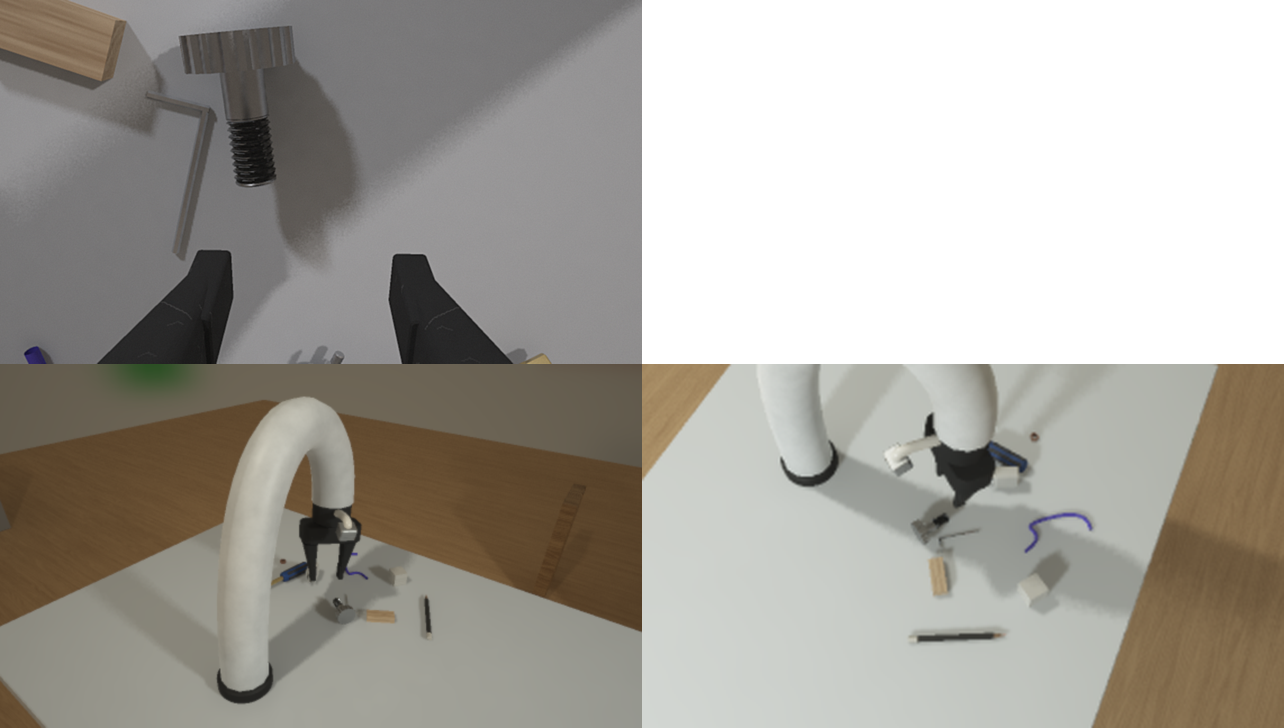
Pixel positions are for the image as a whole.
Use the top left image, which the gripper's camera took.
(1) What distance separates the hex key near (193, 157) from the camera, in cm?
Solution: Looks like 19.5 cm.
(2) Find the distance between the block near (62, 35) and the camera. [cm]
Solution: The camera is 16.8 cm from the block near (62, 35).
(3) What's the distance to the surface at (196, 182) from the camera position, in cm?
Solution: Roughly 20.1 cm from the viewpoint.
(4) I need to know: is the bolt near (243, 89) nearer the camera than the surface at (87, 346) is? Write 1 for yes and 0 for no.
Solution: 1
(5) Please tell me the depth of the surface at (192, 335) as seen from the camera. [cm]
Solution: Somewhere near 10.7 cm.
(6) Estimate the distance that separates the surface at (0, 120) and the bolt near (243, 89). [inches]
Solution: I'd say 3.9 in.
